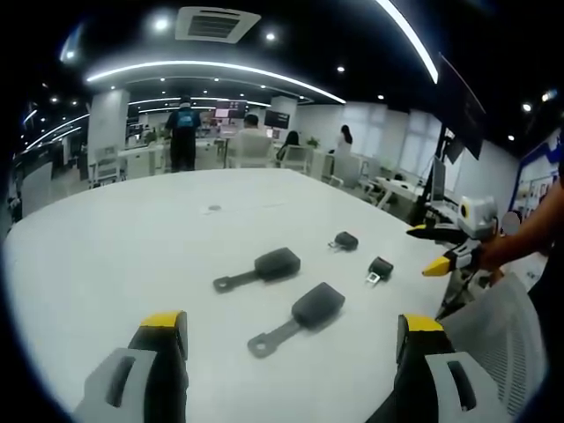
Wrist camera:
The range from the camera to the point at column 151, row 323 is 6.7 cm.
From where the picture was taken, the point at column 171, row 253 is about 32.5 cm away.
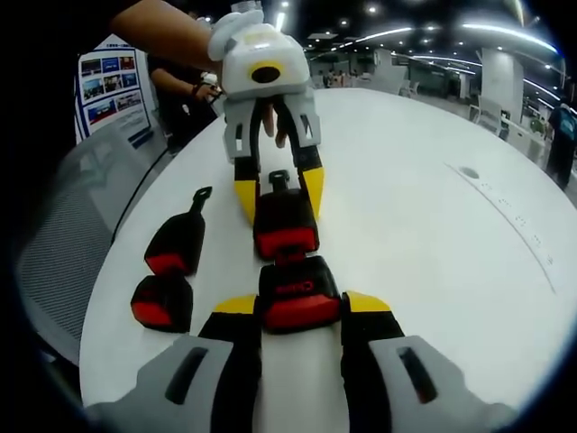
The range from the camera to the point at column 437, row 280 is 11.2 cm.
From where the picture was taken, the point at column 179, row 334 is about 10.4 cm away.
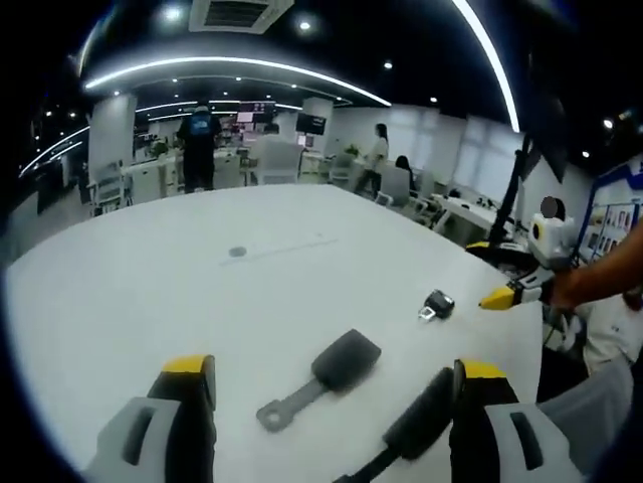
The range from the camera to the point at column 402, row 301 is 37.2 cm.
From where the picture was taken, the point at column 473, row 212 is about 159.1 cm away.
